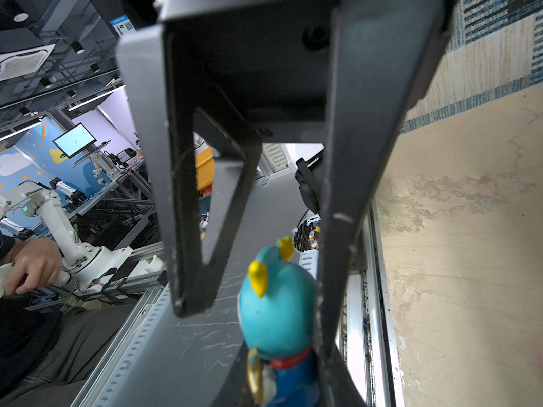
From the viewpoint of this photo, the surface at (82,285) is 29.8in away.
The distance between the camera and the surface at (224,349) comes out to 14.5in.
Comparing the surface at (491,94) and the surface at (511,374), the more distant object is the surface at (491,94).
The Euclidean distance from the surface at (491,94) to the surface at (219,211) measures 27.5in.
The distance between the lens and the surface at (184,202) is 2.8in.
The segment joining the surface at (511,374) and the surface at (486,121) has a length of 16.3in.
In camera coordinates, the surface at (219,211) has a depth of 3.8in.
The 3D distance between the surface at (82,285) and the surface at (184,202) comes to 35.9in.
